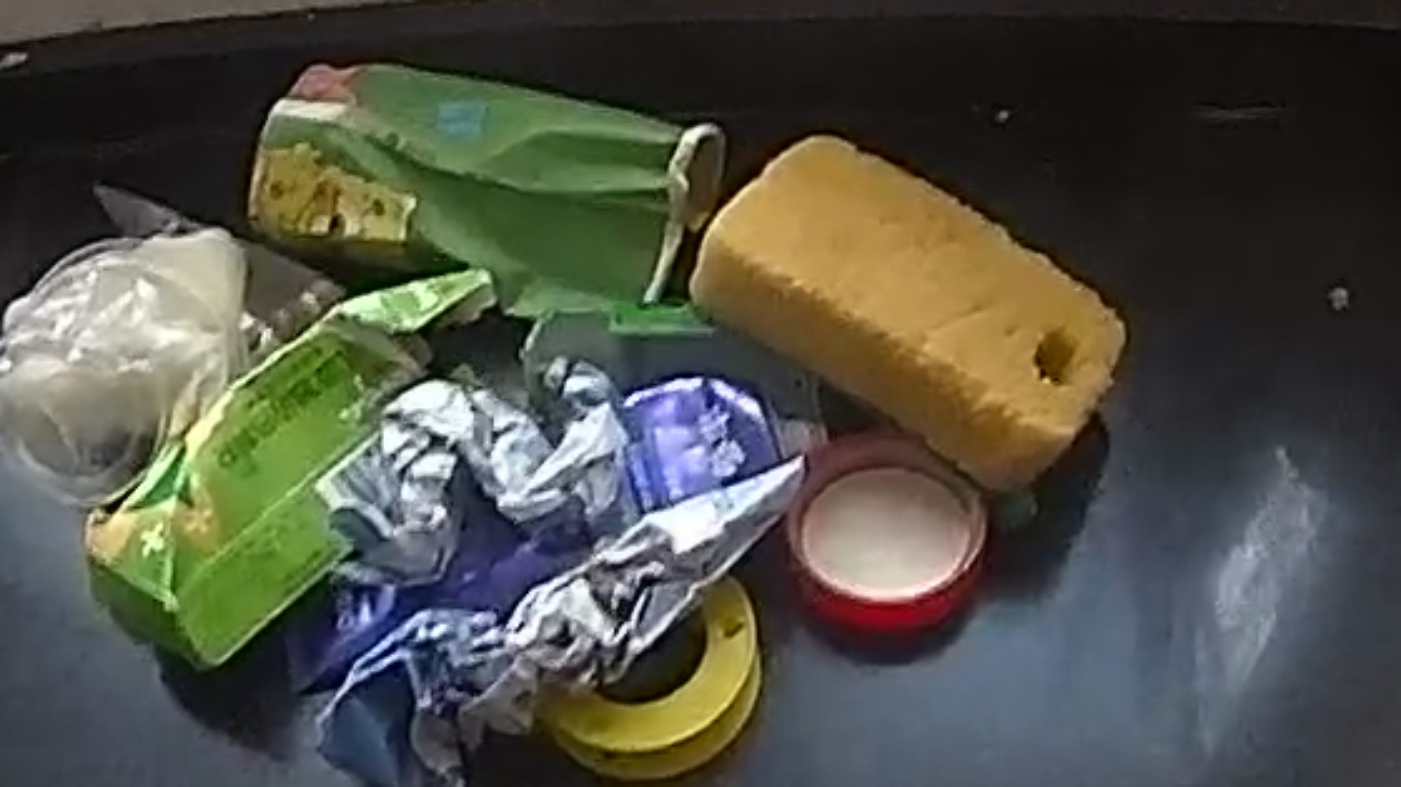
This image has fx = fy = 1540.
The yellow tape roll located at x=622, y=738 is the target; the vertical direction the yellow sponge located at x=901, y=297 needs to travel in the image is down.
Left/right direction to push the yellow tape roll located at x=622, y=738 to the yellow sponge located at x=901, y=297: right.
